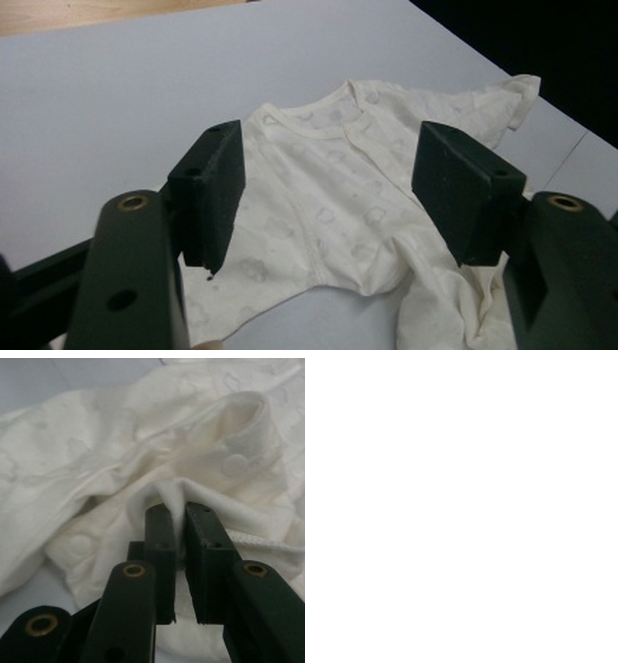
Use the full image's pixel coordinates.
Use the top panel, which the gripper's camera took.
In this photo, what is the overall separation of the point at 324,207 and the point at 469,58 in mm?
376

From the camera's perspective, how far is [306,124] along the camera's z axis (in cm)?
29.4

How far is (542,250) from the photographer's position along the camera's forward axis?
0.216 ft

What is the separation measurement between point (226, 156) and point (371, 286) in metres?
0.167

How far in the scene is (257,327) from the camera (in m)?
0.187

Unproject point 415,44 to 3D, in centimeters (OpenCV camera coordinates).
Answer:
(15.3, -18.7, 44.9)

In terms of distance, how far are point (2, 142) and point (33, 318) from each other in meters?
0.221

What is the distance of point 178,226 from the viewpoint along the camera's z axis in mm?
79

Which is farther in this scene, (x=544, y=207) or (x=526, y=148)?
(x=526, y=148)

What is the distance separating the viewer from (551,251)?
0.206 feet

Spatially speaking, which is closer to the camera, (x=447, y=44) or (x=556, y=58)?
(x=447, y=44)

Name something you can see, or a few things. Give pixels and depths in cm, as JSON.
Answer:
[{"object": "garment", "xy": [320, 219], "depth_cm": 24.0}]

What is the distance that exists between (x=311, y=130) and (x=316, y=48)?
14.0 cm

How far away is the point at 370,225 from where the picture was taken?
0.249 metres

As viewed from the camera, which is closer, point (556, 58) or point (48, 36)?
point (48, 36)

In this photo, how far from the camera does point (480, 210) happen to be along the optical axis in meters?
0.080

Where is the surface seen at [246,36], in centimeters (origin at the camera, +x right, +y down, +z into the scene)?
(-7.0, -15.4, 35.1)

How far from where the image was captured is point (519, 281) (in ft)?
0.242
